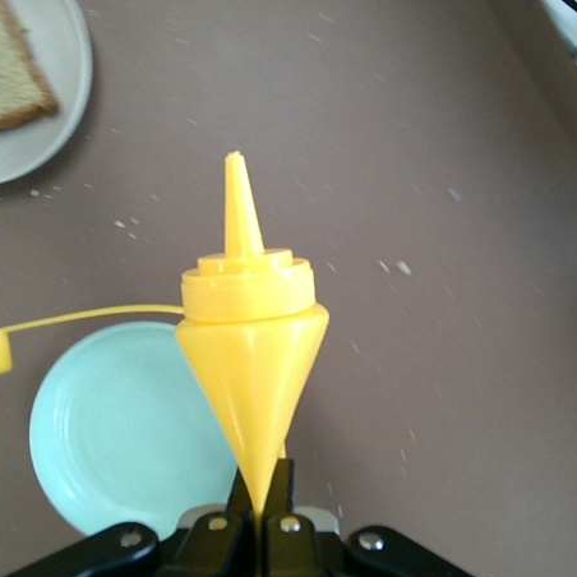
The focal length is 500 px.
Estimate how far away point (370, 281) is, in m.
0.43
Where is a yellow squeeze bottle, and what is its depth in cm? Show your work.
Position in the image: (250, 364)
Opposite edges: (184, 314), (316, 357)
Size in pixels = √((316 - 184)² + (357 - 314)²) = 139 px
Real size ≈ 4.0 cm
Distance = focal length × real size / size in pixels = 500 × 4.0 / 139 = 14.4 cm
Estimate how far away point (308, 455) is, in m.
0.45
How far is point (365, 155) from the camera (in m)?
0.43
